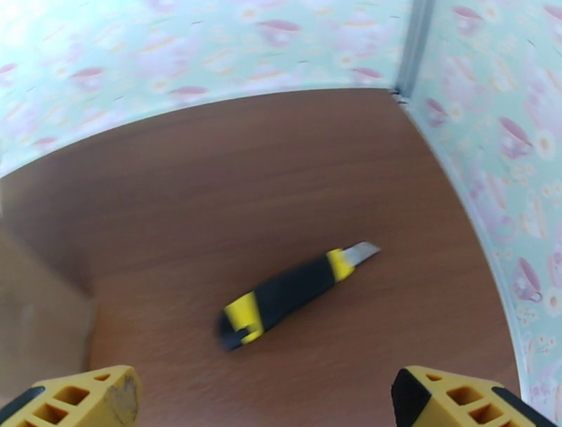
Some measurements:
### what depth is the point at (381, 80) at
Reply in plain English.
The camera is separated from the point at (381, 80) by 47.7 cm.

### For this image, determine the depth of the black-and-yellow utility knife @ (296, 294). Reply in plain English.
The estimated depth of the black-and-yellow utility knife @ (296, 294) from the camera is 26.4 cm.

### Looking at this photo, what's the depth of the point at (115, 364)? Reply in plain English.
By my estimate, the point at (115, 364) is 24.8 cm from the camera.

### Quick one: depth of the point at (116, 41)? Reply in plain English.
In camera coordinates, the point at (116, 41) has a depth of 32.8 cm.

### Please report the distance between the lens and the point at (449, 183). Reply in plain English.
From where the picture was taken, the point at (449, 183) is about 34.1 cm away.

